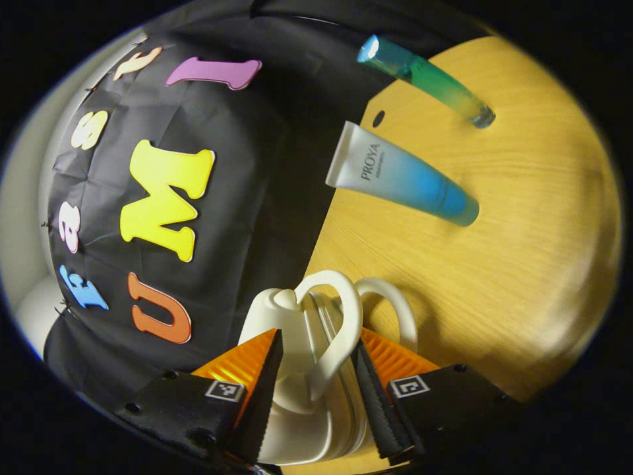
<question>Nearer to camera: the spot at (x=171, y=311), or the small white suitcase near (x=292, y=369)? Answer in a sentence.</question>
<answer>The small white suitcase near (x=292, y=369) is closest.</answer>
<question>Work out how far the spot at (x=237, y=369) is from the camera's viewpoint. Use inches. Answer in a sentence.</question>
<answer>It's about 3.1 inches away.</answer>
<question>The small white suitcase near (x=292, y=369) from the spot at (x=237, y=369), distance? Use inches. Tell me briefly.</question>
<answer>Somewhere around 2.0 inches.</answer>
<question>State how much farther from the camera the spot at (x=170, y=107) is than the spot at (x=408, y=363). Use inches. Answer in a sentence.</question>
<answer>Depth difference is 13.3 inches.</answer>
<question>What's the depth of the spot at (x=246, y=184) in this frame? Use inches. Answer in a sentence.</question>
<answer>Its depth is about 20.8 inches.</answer>
